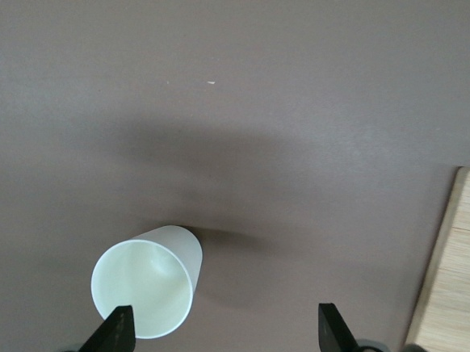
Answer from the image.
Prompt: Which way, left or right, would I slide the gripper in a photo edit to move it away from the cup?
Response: right

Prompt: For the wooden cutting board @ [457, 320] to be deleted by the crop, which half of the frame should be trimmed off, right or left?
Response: right

